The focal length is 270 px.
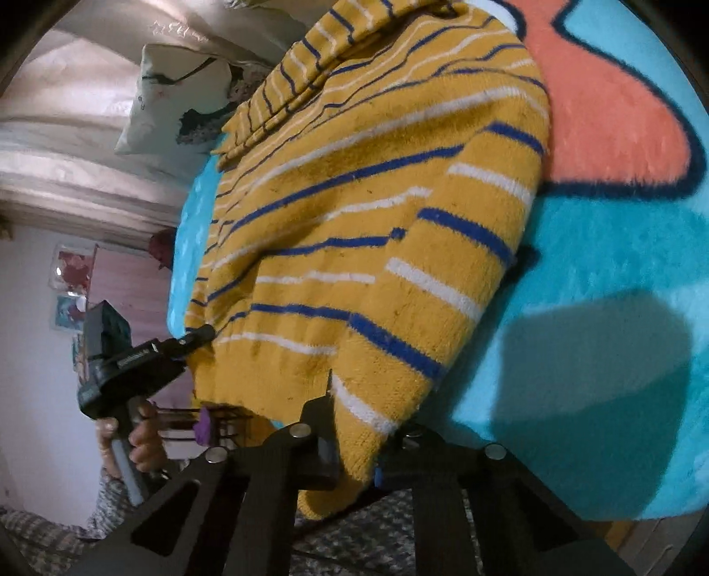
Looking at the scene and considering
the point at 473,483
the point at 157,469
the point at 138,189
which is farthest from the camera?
the point at 138,189

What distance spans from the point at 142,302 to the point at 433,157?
2055 millimetres

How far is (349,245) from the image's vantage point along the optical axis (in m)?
0.14

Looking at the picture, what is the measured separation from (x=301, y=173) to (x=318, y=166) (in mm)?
15

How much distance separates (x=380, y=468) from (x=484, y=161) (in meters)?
0.10

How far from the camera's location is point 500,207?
0.233ft

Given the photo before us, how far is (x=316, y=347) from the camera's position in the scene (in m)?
0.14

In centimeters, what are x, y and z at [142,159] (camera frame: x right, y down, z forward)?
(-54.1, -37.1, 47.6)

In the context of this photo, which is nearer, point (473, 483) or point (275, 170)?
point (473, 483)

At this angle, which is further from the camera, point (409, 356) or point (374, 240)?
point (374, 240)

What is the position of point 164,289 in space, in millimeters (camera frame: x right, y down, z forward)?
(-1356, -93, 1640)

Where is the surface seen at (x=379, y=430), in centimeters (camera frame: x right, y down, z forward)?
(0.9, 4.0, 7.8)

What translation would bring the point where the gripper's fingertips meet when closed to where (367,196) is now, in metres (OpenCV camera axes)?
(0.007, -0.092, 0.006)

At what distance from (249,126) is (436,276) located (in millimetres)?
338

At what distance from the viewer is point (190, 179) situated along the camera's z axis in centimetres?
66.7

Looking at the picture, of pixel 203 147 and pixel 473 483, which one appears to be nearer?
pixel 473 483

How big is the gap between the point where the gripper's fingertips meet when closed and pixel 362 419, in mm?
49

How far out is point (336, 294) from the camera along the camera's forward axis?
138 millimetres

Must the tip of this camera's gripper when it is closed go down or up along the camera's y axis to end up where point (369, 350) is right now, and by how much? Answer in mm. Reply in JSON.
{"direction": "up", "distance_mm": 21}

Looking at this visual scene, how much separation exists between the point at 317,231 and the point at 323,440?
0.12 m

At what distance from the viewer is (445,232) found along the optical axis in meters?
0.08

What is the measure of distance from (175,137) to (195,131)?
5.2 centimetres

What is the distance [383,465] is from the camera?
0.07 meters

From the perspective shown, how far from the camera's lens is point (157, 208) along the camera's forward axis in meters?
0.87

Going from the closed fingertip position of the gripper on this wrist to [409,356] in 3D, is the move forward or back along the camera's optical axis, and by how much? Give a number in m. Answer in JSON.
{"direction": "back", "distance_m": 0.049}

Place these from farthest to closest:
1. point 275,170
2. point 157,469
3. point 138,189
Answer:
1. point 138,189
2. point 157,469
3. point 275,170

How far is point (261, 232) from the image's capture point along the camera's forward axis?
175mm
